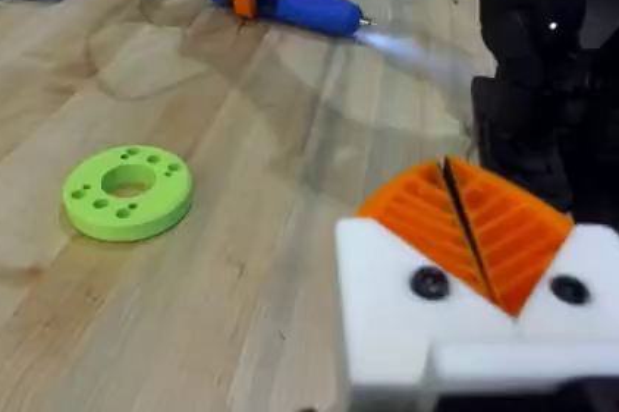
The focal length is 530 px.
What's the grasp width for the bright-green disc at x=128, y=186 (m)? 0.086 meters
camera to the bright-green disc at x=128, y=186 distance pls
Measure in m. 0.403 meters
